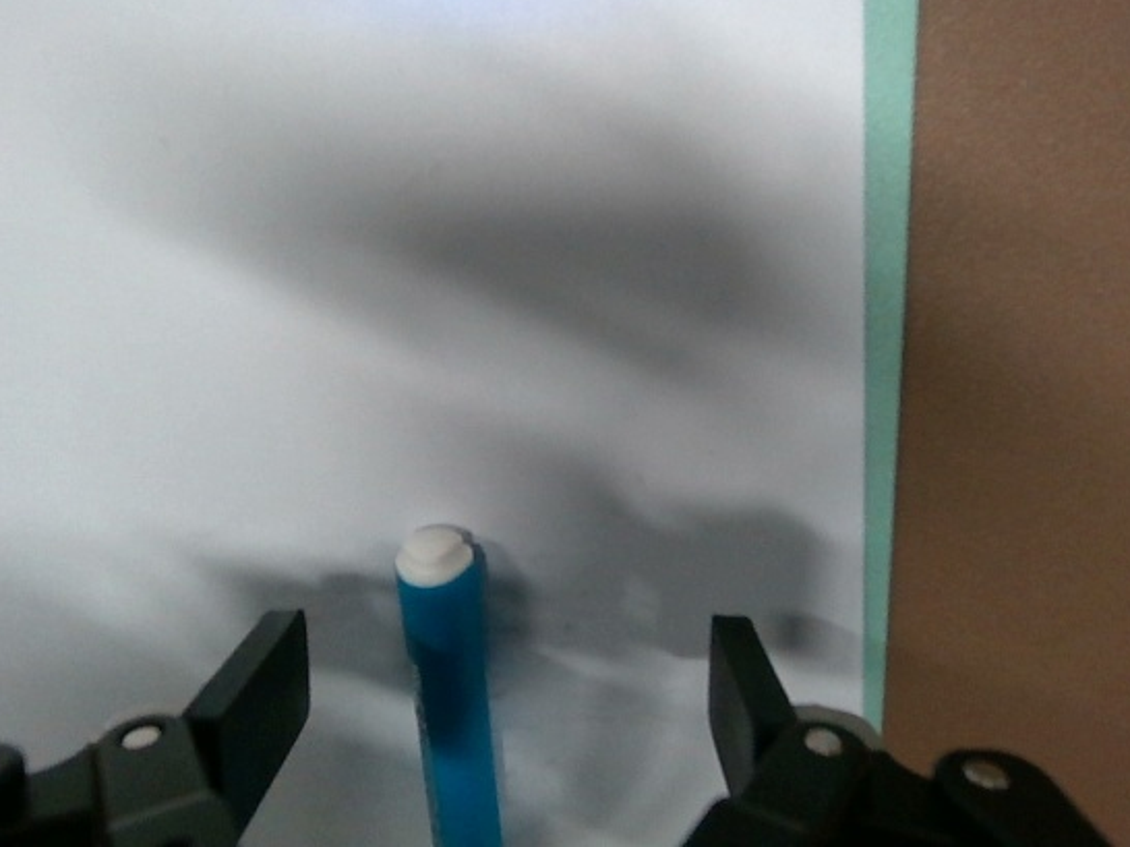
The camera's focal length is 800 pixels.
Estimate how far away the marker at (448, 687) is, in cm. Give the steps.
Actual size ≈ 1.4 cm
Edge pixels: (416, 689), (486, 685)
Apparent size = √((486 − 416)² + (689 − 685)²) = 70 px
Depth = focal length × actual size / apparent size = 800 × 1.4 / 70 = 16.0 cm
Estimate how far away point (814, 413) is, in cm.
15.4
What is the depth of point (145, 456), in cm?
16.4
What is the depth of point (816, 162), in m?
0.142
